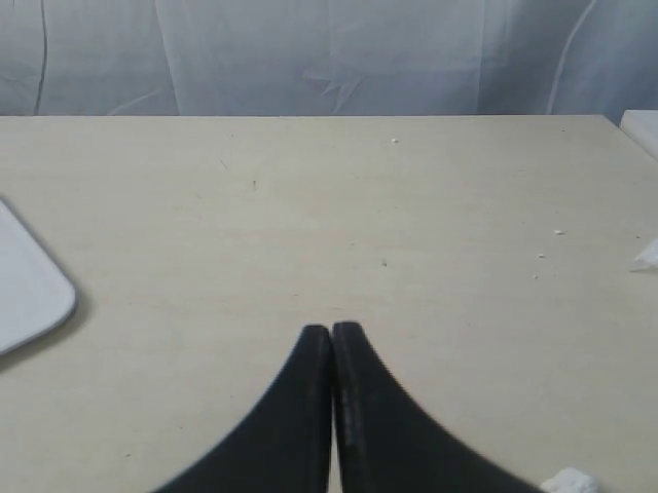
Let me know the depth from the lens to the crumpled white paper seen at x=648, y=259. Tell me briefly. Close to 0.409 meters.
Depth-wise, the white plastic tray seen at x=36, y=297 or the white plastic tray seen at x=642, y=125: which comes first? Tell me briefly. The white plastic tray seen at x=36, y=297.
